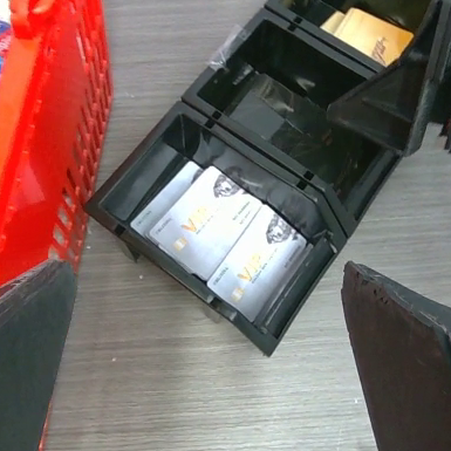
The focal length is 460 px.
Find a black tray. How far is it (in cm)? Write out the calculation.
Position in the image: (184, 136)
Edge pixels: (130, 155), (314, 288)
Apparent size = √((314 − 130)² + (288 − 155)²) = 227 px
Physical size ≈ 18.2 cm
Depth = focal length × physical size / apparent size = 460 × 18.2 / 227 = 36.9 cm
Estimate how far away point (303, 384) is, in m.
0.382
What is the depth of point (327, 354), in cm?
39.0
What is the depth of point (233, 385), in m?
0.380
